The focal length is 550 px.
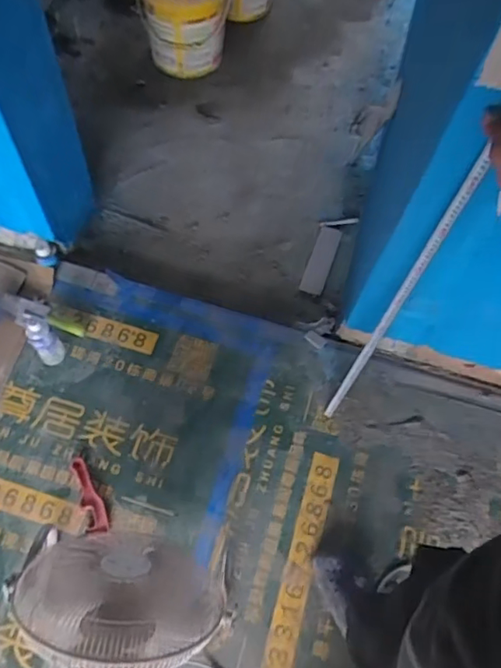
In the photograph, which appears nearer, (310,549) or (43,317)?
(310,549)

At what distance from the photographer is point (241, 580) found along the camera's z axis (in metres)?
1.28

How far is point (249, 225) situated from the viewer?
1832 millimetres

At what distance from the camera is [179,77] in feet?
6.98

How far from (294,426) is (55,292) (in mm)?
775

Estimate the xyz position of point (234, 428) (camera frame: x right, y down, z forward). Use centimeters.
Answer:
(-4.2, 24.8, 146.3)

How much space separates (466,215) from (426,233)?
0.10 metres

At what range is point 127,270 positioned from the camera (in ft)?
5.63

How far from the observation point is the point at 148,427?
1.45 metres

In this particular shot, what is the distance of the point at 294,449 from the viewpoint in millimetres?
1455

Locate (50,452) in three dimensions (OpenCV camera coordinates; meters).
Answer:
(-0.502, 0.298, 1.391)

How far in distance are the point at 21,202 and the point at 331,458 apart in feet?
3.39

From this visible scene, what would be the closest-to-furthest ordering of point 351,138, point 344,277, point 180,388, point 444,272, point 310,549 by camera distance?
point 444,272, point 310,549, point 180,388, point 344,277, point 351,138

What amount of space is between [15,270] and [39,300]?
11.4 cm

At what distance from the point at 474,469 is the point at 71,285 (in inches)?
48.04

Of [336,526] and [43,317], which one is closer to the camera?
[336,526]

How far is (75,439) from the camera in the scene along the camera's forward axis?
1412 mm

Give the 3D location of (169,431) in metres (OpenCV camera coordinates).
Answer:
(-0.212, 0.254, 1.448)

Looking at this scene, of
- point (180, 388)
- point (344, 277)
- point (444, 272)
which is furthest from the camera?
point (344, 277)

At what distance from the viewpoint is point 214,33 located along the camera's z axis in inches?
80.85

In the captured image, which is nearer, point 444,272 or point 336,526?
point 444,272

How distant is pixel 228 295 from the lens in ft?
5.79

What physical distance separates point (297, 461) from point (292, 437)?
6.2 cm
